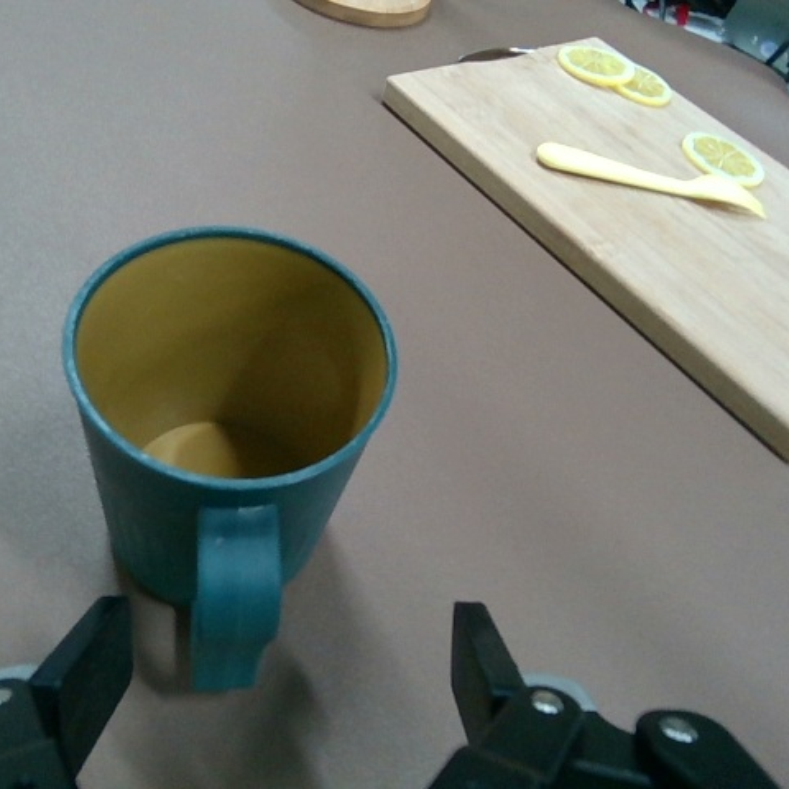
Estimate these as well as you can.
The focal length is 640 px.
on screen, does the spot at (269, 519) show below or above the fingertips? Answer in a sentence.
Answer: In the picture, the spot at (269, 519) is above the fingertips.
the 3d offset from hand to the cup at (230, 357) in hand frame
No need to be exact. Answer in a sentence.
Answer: For the jaws to reach the cup at (230, 357), they need to travel 3 cm to the left, 7 cm up and 7 cm forward.
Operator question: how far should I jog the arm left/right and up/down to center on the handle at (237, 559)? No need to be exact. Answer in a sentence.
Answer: Centering the claw on the handle at (237, 559) means moving it 1 cm to the left and 3 cm up.
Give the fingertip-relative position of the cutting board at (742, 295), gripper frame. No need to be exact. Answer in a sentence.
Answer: Along the gripper's own axes, the cutting board at (742, 295) is offset from the fingertips by 24 cm to the right, 10 cm up and 20 cm forward.
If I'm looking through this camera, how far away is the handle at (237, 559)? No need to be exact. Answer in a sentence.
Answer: Measured from the camera, the handle at (237, 559) is 14 cm away.
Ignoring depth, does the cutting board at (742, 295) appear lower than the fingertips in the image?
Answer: No.
